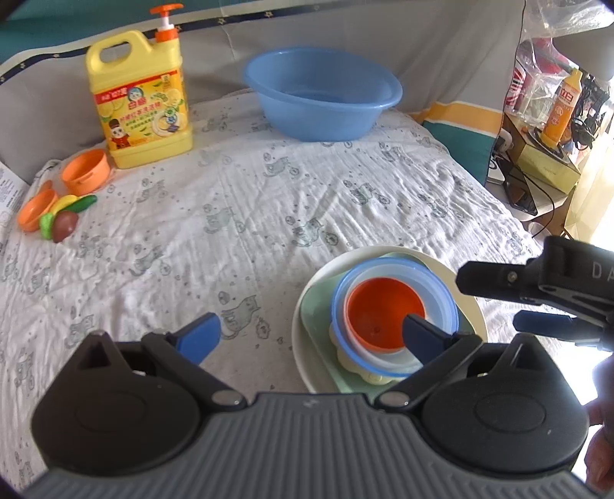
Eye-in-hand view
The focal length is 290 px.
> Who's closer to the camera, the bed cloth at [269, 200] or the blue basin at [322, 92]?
The bed cloth
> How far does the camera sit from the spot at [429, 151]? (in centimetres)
47.6 cm
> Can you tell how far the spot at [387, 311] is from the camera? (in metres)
0.234 m
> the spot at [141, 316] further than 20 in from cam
No
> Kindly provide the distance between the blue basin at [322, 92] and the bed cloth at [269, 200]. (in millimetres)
340 mm
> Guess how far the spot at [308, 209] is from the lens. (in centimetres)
35.6 cm
